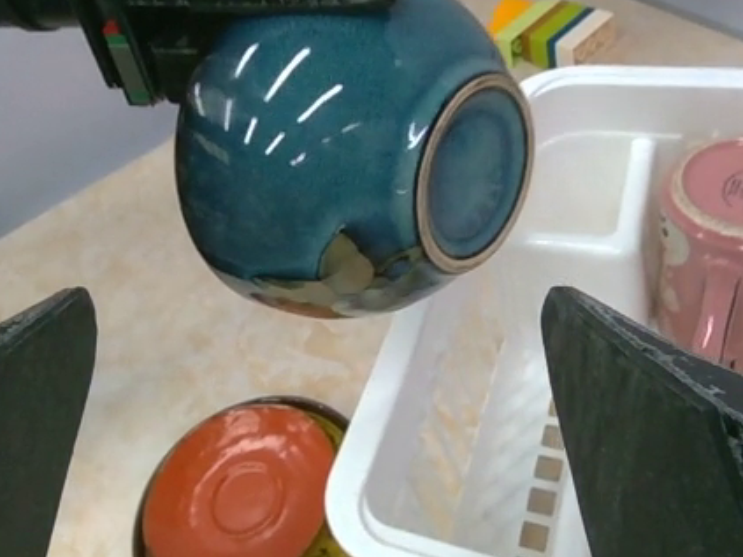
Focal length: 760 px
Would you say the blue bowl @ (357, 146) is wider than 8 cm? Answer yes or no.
Yes
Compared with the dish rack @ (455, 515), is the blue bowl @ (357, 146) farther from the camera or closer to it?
Closer
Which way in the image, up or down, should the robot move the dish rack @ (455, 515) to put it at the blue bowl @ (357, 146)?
Up
